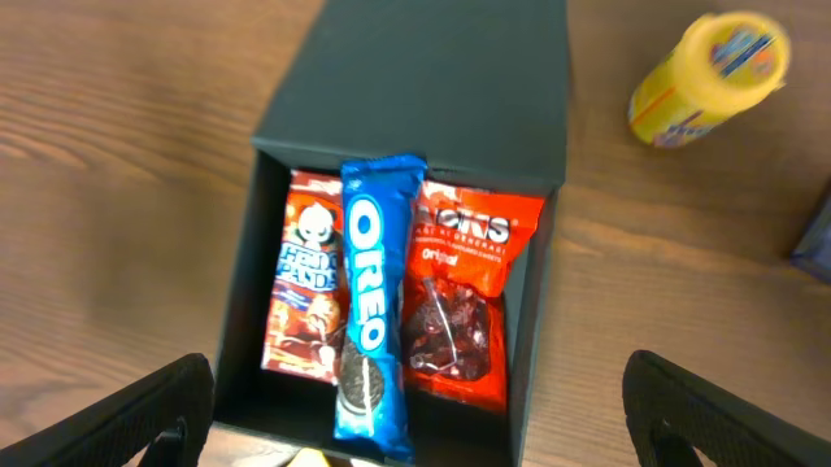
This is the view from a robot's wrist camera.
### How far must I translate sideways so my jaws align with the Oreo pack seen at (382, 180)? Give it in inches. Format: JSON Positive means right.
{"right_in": -0.7}

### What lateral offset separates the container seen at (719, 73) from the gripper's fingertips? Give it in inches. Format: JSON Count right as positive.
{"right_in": 6.8}

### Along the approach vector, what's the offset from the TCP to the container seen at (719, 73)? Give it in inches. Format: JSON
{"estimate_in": 7.1}

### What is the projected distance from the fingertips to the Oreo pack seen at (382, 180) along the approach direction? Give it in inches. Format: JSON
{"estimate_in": 6.8}

